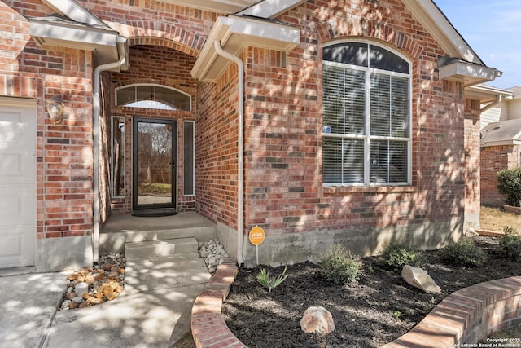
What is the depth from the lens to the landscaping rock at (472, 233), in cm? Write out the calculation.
Edges: (464, 235), (478, 233)
Physical size parallel to the image plane ≈ 32.9 cm
Size in pixels = √((478 − 464)² + (235 − 233)²) = 14 px
Focal length ≈ 290 px
Depth = focal length × physical size ÷ size in pixels = 290 × 32.9 ÷ 14 = 681.5 cm
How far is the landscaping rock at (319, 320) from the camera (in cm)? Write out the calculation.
Edges: (299, 322), (334, 322)
Physical size parallel to the image plane ≈ 30.3 cm
Size in pixels = 334 − 299 = 35 px
Depth = focal length × physical size ÷ size in pixels = 290 × 30.3 ÷ 35 = 251.1 cm
